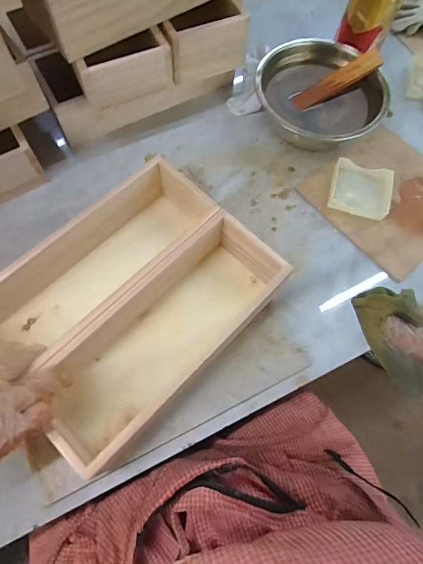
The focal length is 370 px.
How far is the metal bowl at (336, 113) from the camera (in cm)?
50.5
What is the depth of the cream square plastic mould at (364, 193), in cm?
48.0
